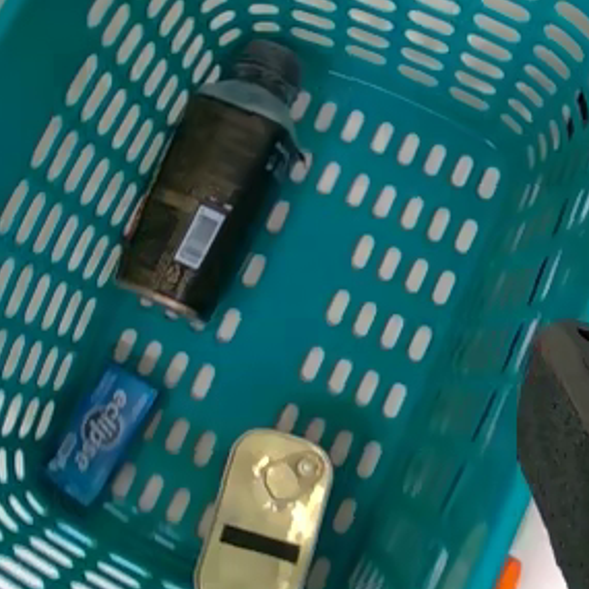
Width of the dark bottle please. Use cm. Just the number. 6.0
What's the end-to-end length of the dark bottle? Use cm. Just the number. 16.4
depth from camera for the small blue box
Use cm. Just the number. 46.5
